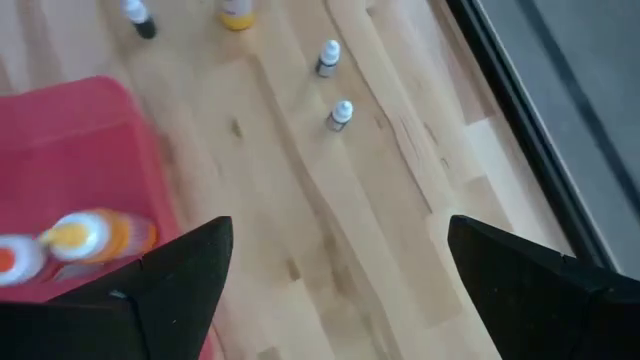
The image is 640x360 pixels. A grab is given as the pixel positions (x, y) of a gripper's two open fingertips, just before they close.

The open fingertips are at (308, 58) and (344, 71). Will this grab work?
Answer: Yes

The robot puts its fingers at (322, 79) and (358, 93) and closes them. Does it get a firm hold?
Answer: No

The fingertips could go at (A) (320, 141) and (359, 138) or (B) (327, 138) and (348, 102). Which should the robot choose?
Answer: B

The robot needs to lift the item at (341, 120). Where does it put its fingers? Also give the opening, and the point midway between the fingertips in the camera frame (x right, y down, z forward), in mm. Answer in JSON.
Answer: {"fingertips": [[318, 121], [357, 119]], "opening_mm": 39, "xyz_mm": [20, -60, 320]}

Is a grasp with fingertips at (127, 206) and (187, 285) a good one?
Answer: No

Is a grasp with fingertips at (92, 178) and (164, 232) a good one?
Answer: No

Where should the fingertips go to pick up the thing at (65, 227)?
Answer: [[99, 278], [104, 194]]

